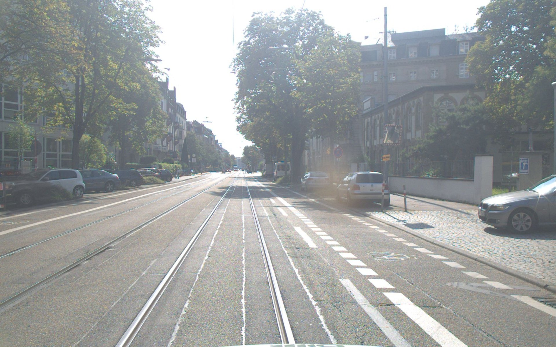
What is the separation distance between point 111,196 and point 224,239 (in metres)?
17.6

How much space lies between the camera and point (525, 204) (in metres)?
11.7

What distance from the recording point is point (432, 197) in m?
22.5

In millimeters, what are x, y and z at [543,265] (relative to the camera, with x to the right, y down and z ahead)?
(4424, 1535, 7930)

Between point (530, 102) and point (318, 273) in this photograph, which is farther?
point (530, 102)

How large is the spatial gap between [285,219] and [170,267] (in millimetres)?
7062

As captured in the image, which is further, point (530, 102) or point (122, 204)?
point (530, 102)

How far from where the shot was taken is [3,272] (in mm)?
6637

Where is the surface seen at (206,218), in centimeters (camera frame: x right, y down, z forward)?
(-225, 136, 1386)

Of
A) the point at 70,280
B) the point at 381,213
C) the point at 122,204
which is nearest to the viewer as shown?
the point at 70,280

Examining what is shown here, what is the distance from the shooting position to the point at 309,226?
12406mm

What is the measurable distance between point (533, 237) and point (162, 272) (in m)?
8.50

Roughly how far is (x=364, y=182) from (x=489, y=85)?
17.4 meters

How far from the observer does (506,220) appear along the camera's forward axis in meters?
11.7

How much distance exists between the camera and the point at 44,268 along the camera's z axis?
6948mm

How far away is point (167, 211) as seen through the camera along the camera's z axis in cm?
1668

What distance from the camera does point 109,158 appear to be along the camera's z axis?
55112 mm

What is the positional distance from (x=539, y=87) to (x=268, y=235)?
60.8ft

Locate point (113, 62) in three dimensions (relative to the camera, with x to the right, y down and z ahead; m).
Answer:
(-10.41, -6.37, 28.86)

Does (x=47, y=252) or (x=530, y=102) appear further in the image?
(x=530, y=102)

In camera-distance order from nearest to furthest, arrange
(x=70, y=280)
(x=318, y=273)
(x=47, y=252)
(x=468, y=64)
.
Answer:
(x=70, y=280) → (x=318, y=273) → (x=47, y=252) → (x=468, y=64)

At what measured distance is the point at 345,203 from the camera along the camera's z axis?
20.8 m

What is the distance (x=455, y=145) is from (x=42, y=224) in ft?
87.5
